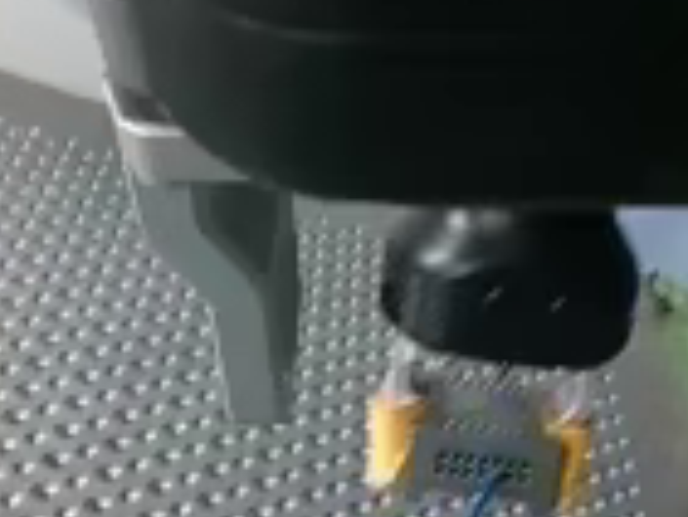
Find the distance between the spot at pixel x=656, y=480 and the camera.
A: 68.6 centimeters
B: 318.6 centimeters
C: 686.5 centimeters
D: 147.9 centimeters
A
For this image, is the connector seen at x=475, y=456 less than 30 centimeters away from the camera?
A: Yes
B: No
B
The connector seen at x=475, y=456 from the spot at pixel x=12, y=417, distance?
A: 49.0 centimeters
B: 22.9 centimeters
B
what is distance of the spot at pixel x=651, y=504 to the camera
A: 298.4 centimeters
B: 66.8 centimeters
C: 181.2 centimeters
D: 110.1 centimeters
B
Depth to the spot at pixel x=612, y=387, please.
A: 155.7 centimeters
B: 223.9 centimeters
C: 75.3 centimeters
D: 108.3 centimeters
C
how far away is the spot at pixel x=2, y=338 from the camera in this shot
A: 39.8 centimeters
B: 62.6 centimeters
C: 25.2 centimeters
B
